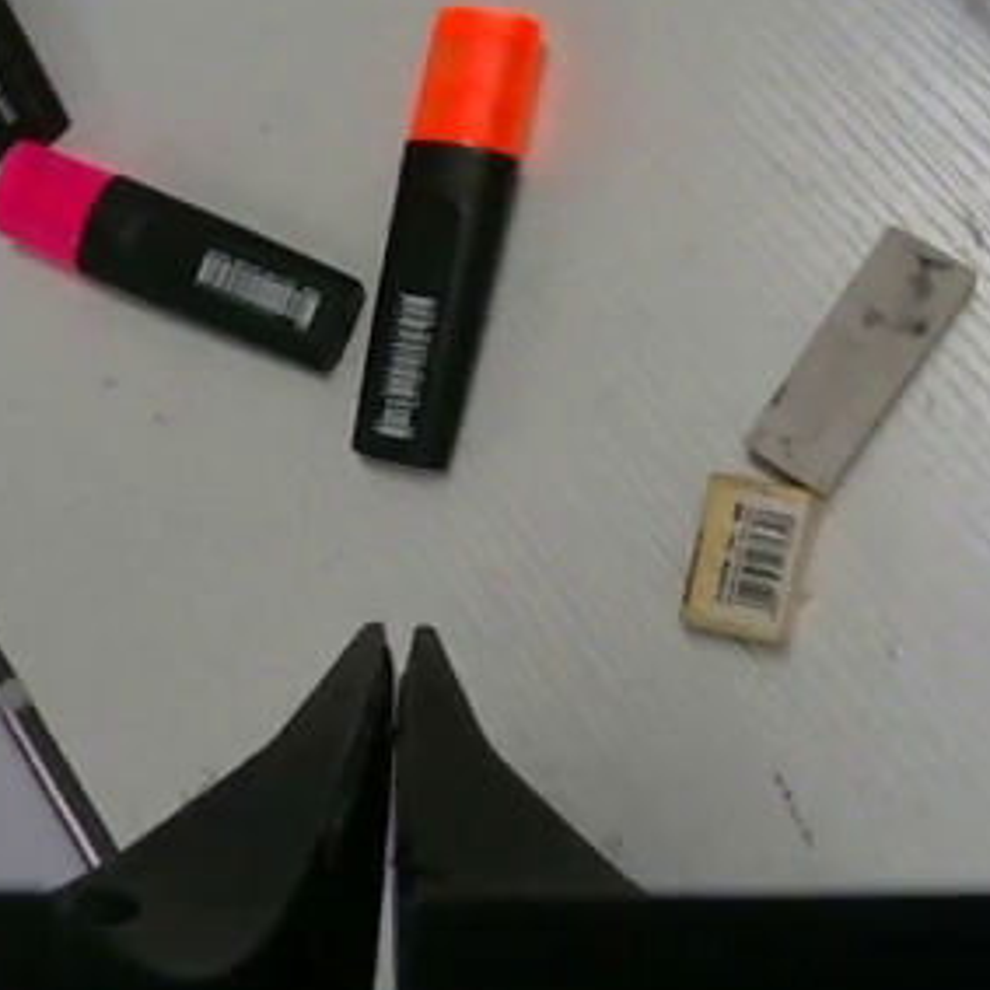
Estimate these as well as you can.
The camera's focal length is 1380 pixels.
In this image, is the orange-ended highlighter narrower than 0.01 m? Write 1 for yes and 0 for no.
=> 0
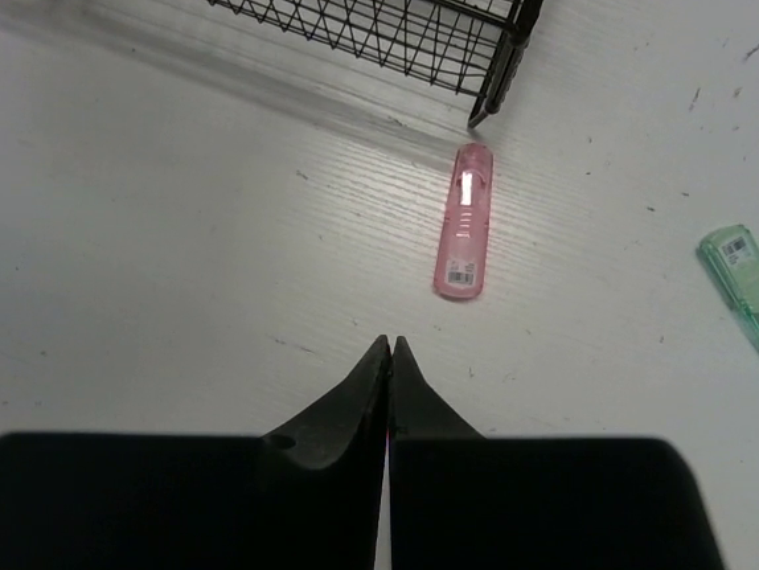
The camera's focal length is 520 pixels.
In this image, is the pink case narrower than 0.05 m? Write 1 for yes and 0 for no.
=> 1
